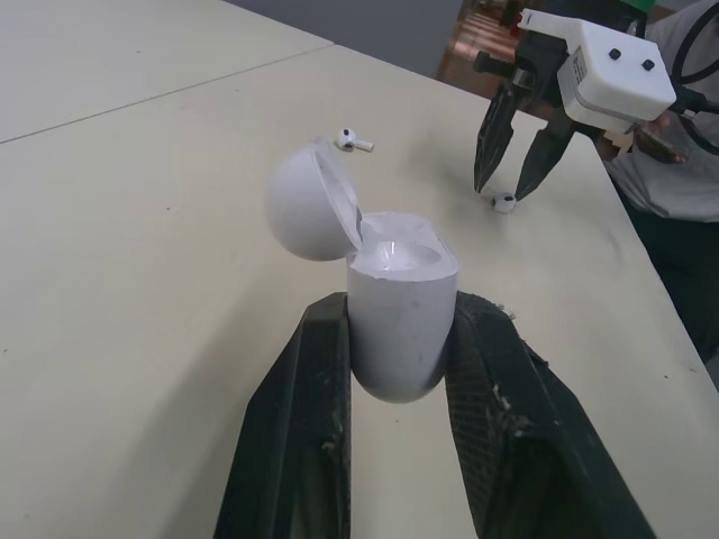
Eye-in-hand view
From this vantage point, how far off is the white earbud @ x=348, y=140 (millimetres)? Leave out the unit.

343

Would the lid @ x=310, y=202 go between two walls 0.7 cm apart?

no

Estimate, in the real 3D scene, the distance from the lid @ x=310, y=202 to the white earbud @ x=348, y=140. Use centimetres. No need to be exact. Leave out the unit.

28

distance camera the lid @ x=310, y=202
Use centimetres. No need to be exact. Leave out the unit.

7

